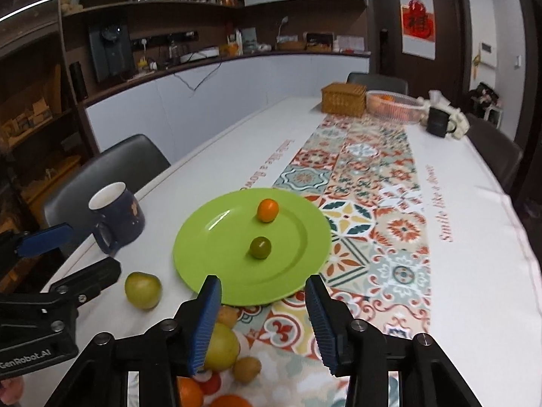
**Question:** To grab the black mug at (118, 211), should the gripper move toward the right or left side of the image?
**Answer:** Left

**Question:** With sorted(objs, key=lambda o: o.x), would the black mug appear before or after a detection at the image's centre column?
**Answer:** Before

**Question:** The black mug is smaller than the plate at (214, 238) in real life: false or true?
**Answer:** True

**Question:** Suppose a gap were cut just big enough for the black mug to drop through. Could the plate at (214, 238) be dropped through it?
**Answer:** No

